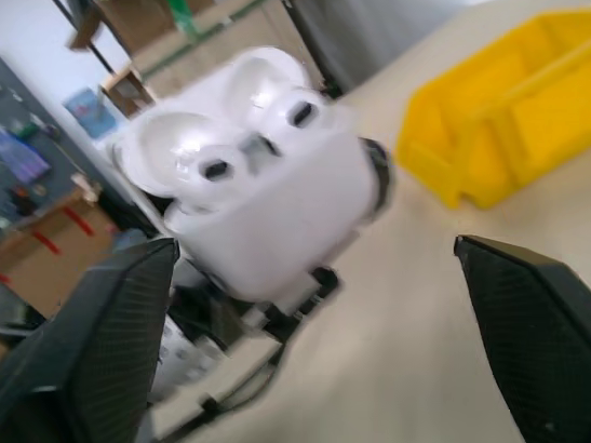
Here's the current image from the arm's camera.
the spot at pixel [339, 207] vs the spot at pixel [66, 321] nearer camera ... spot at pixel [66, 321]
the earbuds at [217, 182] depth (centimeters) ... 11.5
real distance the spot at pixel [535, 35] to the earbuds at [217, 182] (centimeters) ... 41.6
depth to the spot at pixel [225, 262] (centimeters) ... 12.2
